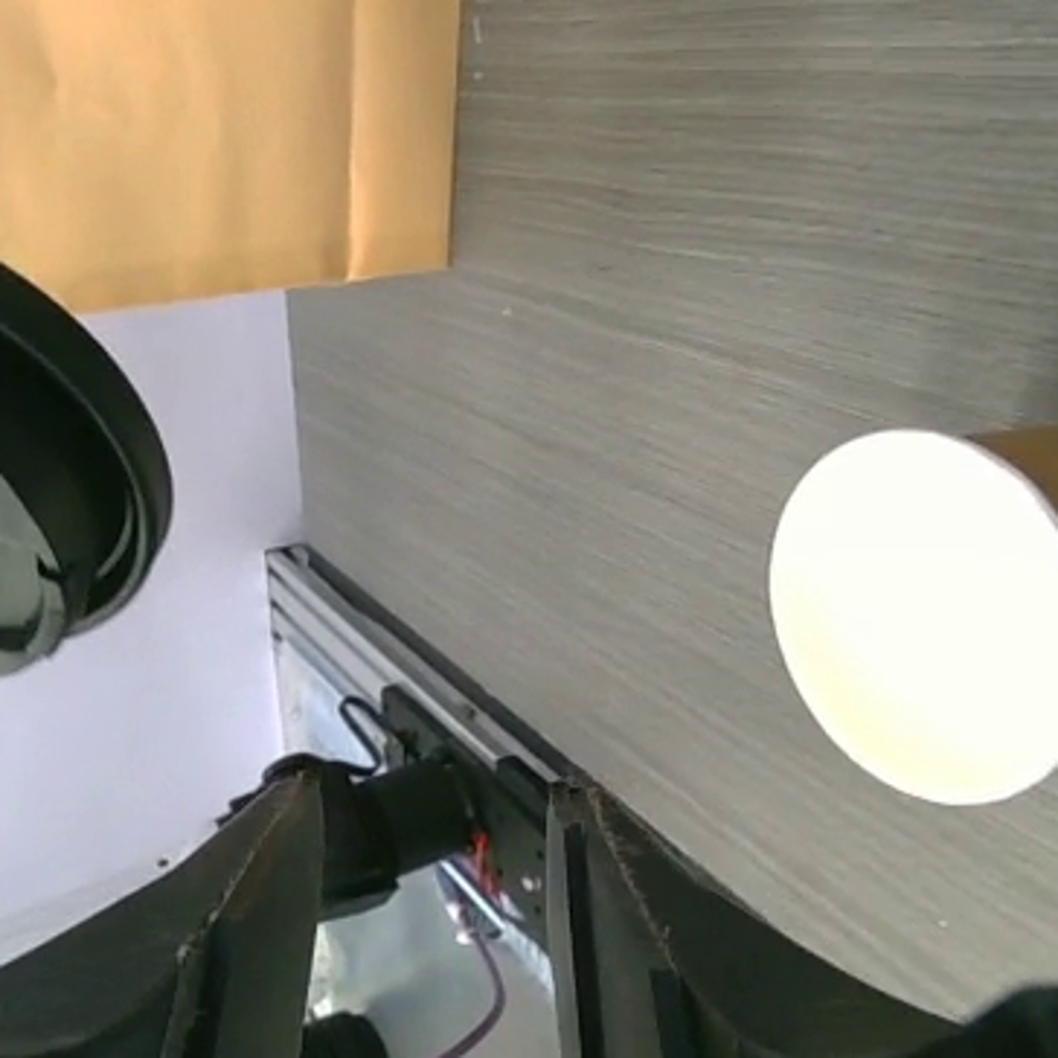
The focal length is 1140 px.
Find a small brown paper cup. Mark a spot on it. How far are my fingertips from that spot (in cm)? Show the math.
Where the fingertips would meet: pixel (436, 802), depth ≈ 14.9 cm
Small brown paper cup: pixel (986, 591), depth ≈ 24.5 cm
Forward = object depth - fingertip depth = 24.5 - 14.9 = 9.6 cm
Right of the fingertips ≈ 11.7 cm
Down from the fingertips ≈ -3.4 cm
Straight-line distance = sqrt(forward^2 + right^2 + down^2) = sqrt(9.6^2 + 11.7^2 + (-3.4)^2) = 15.5 cm
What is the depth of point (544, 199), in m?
0.487
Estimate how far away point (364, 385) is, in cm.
68.8
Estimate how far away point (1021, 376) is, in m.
0.319
